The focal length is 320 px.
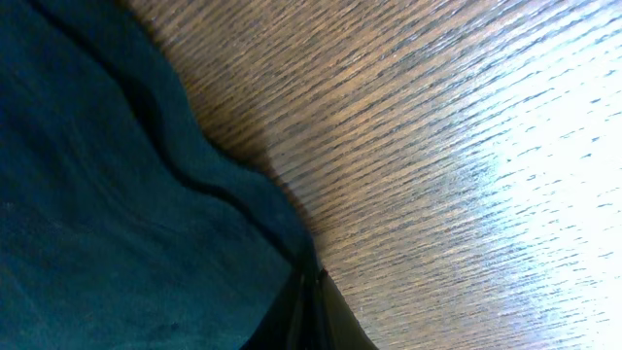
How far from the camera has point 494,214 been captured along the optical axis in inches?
3.05

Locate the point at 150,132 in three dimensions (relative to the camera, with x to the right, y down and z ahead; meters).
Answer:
(-0.040, -0.010, 0.080)

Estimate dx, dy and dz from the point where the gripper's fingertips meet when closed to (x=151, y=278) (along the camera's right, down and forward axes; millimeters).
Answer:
(-52, 0, 8)

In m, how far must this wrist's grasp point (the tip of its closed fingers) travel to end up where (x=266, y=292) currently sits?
0.013

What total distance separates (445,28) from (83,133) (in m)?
0.091

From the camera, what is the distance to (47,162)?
0.089 m

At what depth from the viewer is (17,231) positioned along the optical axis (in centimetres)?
10.4

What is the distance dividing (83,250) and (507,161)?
126 mm

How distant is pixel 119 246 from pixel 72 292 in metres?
0.036

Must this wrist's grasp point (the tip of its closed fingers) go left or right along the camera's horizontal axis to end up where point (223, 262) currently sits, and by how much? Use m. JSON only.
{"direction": "left", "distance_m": 0.026}

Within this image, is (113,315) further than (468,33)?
Yes

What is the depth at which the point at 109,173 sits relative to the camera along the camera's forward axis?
0.086m

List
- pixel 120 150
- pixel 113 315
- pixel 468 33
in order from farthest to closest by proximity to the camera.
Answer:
1. pixel 113 315
2. pixel 120 150
3. pixel 468 33

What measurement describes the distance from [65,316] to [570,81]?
0.174m

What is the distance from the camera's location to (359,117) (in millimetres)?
72

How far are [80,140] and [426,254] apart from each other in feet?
0.321

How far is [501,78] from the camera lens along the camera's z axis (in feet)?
0.210

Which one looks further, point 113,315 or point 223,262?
point 113,315

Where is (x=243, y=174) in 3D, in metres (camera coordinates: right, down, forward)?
(-0.017, 0.000, 0.081)

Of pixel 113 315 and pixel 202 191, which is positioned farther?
pixel 113 315

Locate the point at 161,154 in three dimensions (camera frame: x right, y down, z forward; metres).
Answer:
(-0.038, -0.005, 0.082)

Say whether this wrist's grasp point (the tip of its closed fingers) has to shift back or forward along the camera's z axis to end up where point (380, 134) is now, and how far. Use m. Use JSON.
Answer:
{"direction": "back", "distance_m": 0.022}

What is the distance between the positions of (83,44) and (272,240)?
0.067m

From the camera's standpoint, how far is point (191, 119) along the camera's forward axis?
0.077 meters

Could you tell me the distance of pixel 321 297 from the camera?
0.245 ft

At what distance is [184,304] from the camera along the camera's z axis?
106mm

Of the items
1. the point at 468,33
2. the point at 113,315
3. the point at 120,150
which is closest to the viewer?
the point at 468,33
